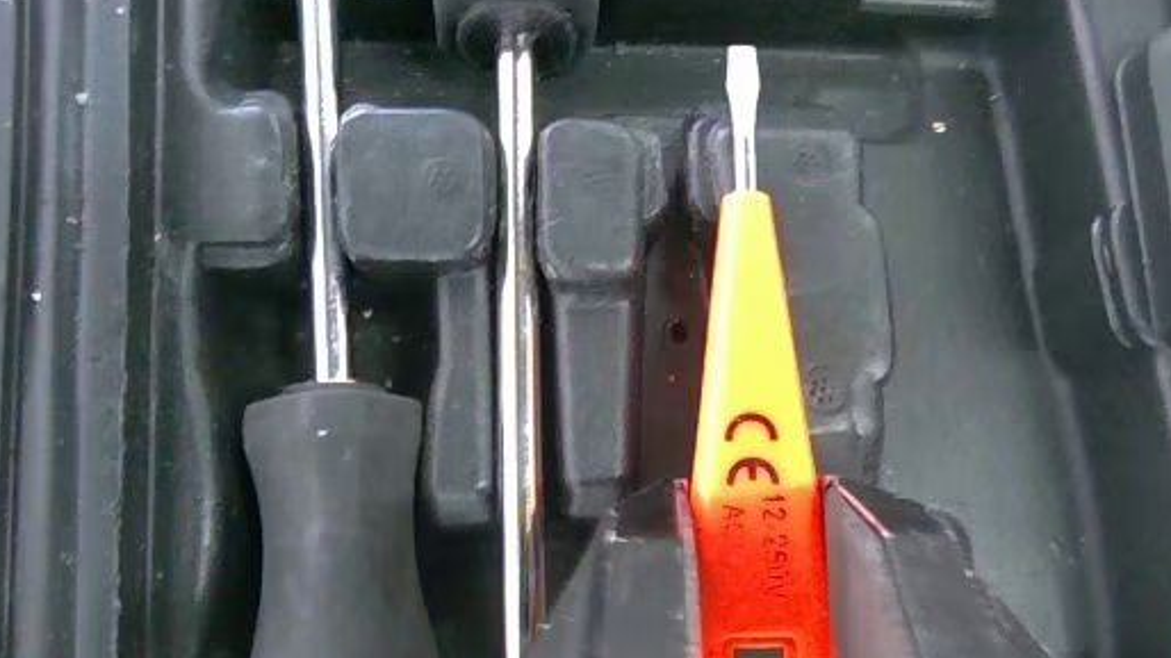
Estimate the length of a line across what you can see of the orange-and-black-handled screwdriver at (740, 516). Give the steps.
Actual size ≈ 1.4 cm
Edge pixels: (693, 516), (821, 516)
Size in pixels = 821 − 693 = 128 px
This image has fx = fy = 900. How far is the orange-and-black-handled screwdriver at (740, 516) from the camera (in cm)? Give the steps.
Depth = focal length × actual size ÷ size in pixels = 900 × 1.4 ÷ 128 = 9.8 cm
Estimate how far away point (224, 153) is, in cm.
10.4
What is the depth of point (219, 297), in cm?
10.4
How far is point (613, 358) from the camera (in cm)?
11.0
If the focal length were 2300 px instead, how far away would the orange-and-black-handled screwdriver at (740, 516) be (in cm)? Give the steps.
Depth = focal length × actual size ÷ size in pixels = 2300 × 1.4 ÷ 128 = 25.2 cm
